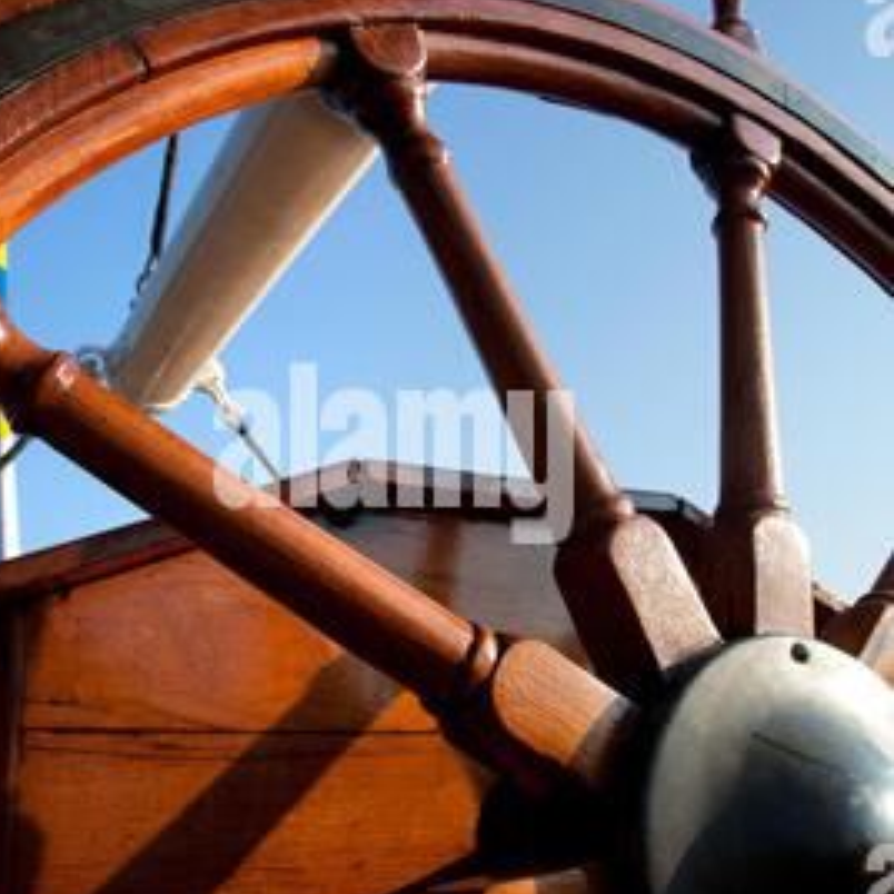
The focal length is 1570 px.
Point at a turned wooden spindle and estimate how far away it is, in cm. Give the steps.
Pixel: (518, 365)
Opposite edges: (358, 31), (665, 665)
Size in pixels = √((665 − 358)² + (665 − 31)²) = 704 px
Physical size ≈ 37.6 cm
Distance = focal length × physical size ÷ size in pixels = 1570 × 37.6 ÷ 704 = 83.9 cm
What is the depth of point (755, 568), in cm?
84.2
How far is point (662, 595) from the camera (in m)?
0.81
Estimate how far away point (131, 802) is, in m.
0.93
